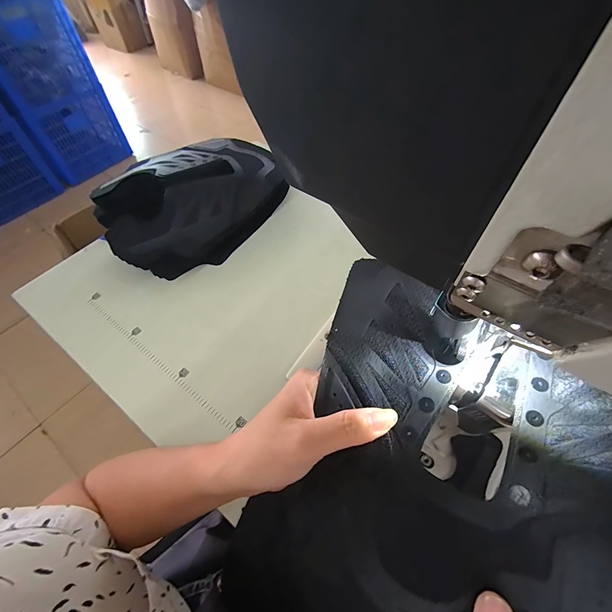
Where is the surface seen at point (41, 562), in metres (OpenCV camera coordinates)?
(-0.163, 0.158, 0.192)

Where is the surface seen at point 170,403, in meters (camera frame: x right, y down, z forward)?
(-0.165, 0.119, 0.381)

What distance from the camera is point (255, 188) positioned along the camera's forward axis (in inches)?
19.03

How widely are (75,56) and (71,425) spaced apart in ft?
6.916

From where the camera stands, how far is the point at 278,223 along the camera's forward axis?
1.812 feet

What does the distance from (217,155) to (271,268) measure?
20.9 centimetres

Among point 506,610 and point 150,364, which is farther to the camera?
point 150,364

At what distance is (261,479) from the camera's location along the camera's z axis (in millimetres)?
180

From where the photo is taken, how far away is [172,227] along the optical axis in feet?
1.475

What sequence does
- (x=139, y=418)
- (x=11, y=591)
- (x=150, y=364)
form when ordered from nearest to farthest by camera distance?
(x=11, y=591) < (x=139, y=418) < (x=150, y=364)

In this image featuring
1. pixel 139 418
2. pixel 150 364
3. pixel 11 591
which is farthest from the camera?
pixel 150 364

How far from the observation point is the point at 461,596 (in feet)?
0.517

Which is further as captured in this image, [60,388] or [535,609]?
[60,388]

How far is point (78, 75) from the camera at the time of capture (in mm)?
1864

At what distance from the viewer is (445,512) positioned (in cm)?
17.4

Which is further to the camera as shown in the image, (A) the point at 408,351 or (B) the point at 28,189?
(B) the point at 28,189

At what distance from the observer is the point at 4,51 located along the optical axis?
164.1 centimetres

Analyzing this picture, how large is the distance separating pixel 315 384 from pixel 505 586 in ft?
0.448

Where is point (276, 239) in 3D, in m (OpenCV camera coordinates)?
(-0.050, -0.114, 0.535)

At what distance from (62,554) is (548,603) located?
11.06 inches

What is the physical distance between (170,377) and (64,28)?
2.480m

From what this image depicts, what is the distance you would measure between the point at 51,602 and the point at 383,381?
0.244 metres

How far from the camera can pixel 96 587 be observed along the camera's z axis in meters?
0.216
